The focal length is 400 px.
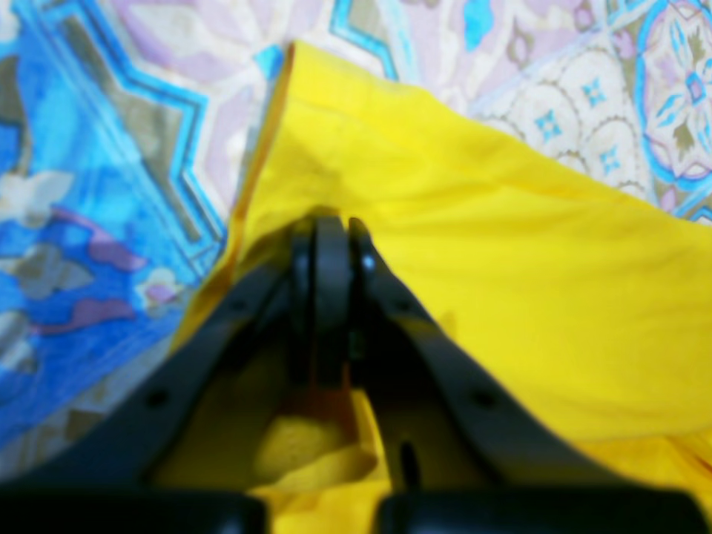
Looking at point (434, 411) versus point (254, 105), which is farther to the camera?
point (254, 105)

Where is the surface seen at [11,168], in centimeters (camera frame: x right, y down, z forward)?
(-7.4, -2.1, 8.2)

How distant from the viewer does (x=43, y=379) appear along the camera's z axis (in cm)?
8.9

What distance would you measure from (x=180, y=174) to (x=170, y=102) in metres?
0.017

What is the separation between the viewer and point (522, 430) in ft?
0.194

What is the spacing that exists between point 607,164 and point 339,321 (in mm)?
139

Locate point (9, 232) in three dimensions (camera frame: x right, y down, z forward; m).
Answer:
(-0.076, -0.008, 0.083)

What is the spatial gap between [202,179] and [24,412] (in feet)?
0.227

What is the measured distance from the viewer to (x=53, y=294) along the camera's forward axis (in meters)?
0.089

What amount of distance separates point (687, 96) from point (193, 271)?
22.1 cm

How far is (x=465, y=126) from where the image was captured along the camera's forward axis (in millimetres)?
124

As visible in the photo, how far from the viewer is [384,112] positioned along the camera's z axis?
0.115 meters

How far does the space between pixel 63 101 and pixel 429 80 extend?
99 mm

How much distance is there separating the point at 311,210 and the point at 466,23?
0.080 m

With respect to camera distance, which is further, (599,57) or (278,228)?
(599,57)

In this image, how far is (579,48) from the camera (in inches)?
6.07

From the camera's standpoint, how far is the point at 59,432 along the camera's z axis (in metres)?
0.091

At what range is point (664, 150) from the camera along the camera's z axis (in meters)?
0.184

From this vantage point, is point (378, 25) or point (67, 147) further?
point (378, 25)

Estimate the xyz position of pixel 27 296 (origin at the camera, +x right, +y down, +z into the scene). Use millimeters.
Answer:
(-75, 7, 86)

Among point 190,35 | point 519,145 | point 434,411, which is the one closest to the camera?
point 434,411

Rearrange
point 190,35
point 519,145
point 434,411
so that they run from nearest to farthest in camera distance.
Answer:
1. point 434,411
2. point 190,35
3. point 519,145

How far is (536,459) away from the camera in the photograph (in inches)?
2.13
